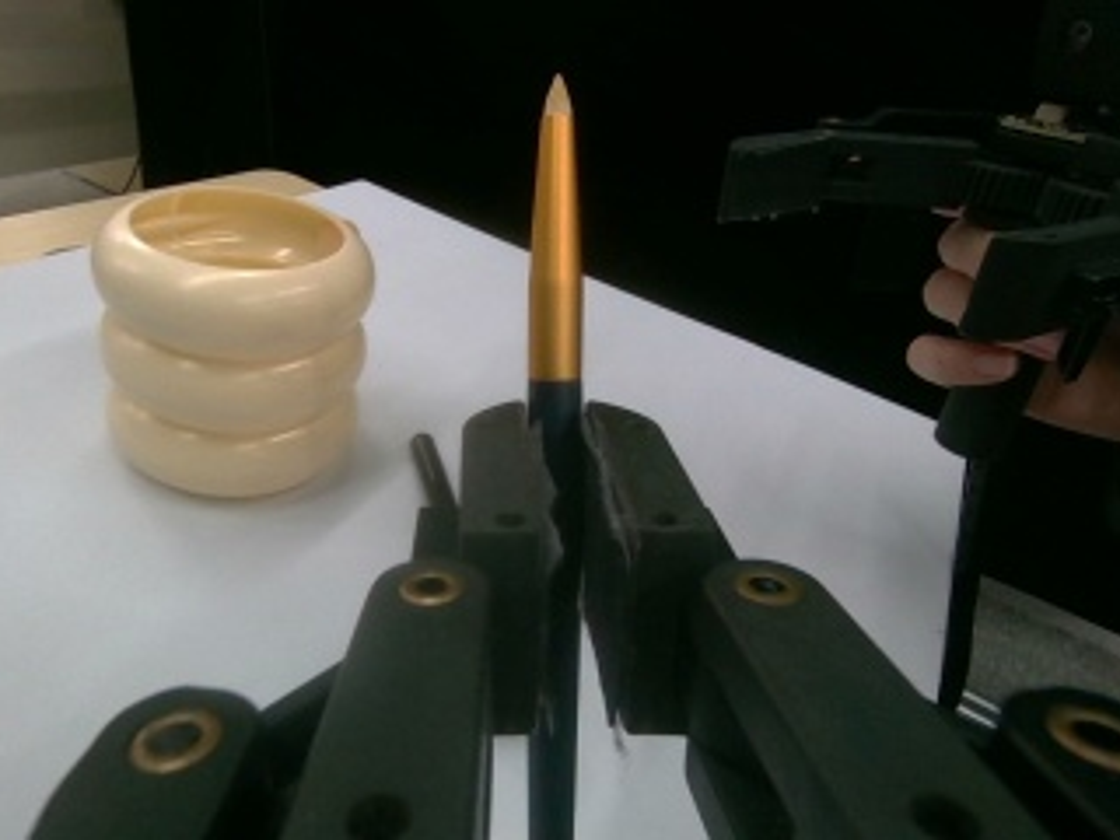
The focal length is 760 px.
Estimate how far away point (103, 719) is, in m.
0.218
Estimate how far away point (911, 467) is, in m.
0.434
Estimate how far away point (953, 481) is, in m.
0.433
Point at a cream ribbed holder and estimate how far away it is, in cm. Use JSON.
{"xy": [253, 390], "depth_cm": 27.0}
